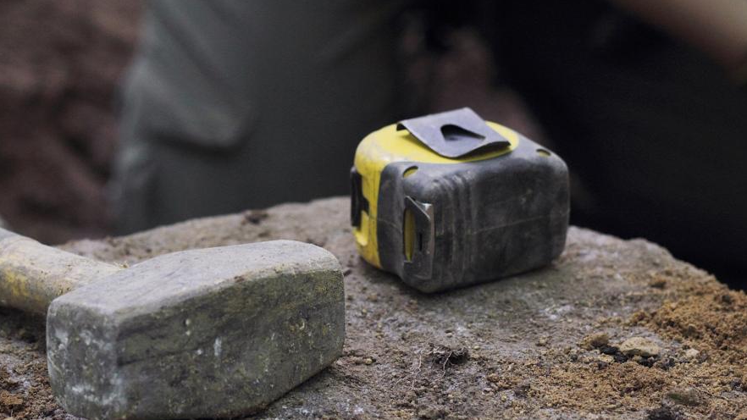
0.2 meters of clearance, enough for the tape measure?
Yes
